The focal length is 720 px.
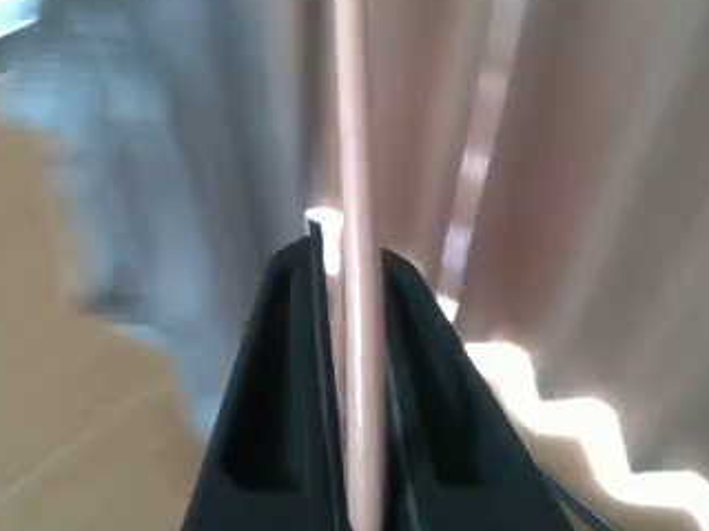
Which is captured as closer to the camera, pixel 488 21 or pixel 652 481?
pixel 488 21

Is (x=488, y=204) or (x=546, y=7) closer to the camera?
(x=546, y=7)

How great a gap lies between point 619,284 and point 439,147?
30.8cm

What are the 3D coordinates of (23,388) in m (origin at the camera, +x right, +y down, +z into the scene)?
(-0.619, 0.230, 1.282)

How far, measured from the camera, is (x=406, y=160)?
110.2cm

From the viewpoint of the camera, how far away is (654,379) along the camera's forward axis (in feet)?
3.587

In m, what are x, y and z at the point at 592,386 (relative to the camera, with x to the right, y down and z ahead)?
(0.379, 0.195, 1.183)

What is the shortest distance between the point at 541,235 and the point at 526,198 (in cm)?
6.8

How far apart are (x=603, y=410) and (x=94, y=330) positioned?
931 mm

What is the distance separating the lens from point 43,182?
1600 mm

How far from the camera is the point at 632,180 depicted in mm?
887

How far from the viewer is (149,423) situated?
1241 millimetres

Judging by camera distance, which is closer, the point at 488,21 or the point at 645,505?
the point at 488,21

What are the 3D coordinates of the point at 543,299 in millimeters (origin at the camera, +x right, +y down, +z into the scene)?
(286, 54, 1127)

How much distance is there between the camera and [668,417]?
112.2 cm

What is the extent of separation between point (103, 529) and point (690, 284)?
3.094 feet

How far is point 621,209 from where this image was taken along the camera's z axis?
92.6 centimetres

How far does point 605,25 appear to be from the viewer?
783mm

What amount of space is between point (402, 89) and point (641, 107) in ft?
1.030

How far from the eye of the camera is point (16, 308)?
4.561 ft
